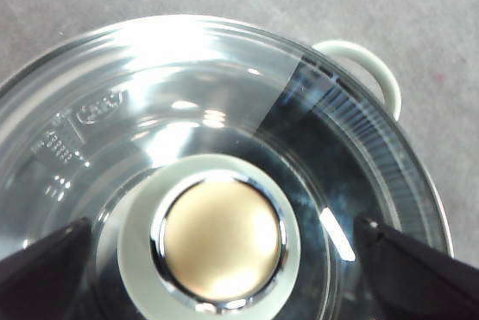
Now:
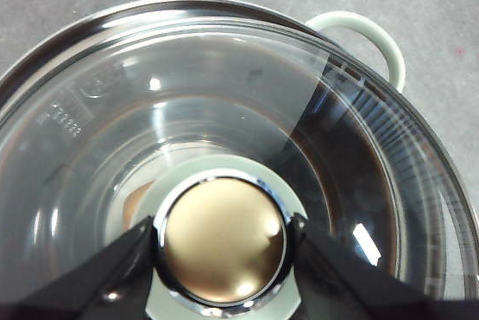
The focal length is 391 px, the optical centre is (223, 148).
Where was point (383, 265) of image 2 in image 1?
hidden
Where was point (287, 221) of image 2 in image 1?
moved
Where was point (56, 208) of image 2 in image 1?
hidden
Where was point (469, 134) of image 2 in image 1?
[452, 157]
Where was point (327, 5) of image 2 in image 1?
[314, 32]
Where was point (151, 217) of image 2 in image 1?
moved
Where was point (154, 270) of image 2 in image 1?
moved
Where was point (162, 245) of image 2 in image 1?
moved
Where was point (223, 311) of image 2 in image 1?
moved
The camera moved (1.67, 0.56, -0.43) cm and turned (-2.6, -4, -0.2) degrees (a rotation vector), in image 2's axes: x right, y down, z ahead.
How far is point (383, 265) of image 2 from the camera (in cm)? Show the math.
In image 1: hidden, so can't triangulate
Estimated depth ≈ 19.4 cm
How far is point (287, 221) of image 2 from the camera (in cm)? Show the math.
In image 1: it moved, so can't triangulate
Estimated depth ≈ 12.0 cm
